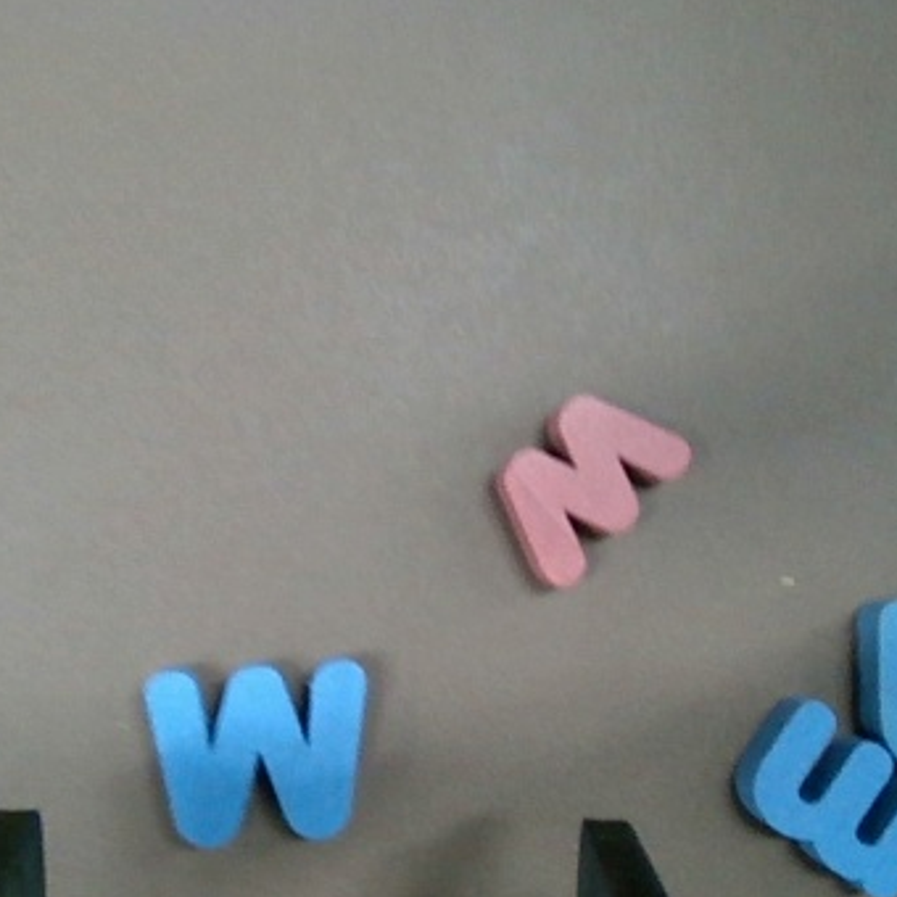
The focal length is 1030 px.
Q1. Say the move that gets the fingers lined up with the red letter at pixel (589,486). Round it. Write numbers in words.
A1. Right: five centimetres, up: six centimetres

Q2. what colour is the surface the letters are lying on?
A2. it's a brownish grey.

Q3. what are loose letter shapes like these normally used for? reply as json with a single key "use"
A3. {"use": "learning the alphabet and spelling out words"}

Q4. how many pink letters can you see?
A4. just one

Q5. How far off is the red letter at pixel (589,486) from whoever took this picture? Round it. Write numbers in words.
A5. Eighteen centimetres

